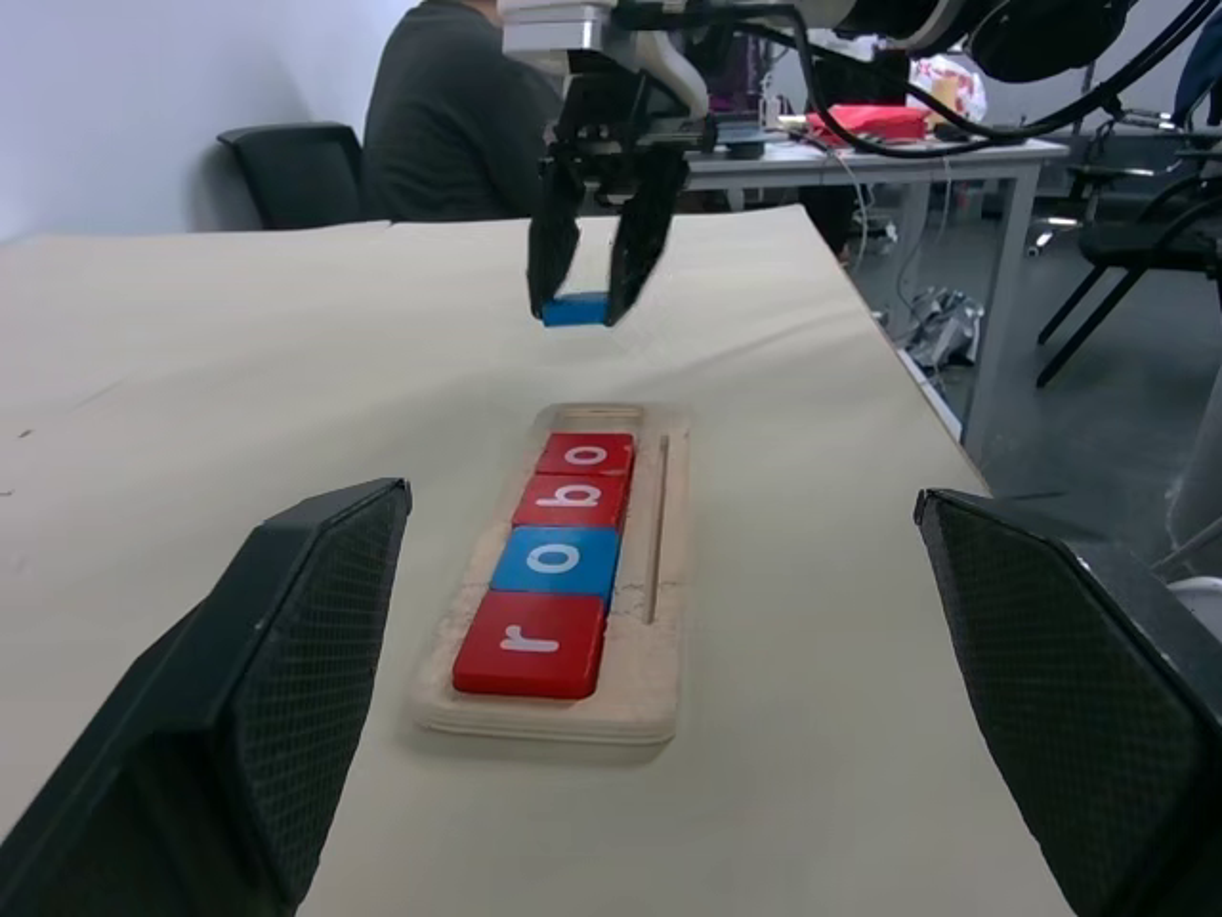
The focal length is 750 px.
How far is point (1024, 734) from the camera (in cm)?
7.6
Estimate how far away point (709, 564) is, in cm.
22.1
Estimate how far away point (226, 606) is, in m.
0.064
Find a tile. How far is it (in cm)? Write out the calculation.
Location: (531, 644)
Opposite edges: (464, 640), (600, 649)
Apparent size = √((600 - 464)² + (649 - 640)²) = 136 px
Actual size ≈ 3.1 cm
Depth = focal length × actual size / apparent size = 750 × 3.1 / 136 = 17.1 cm
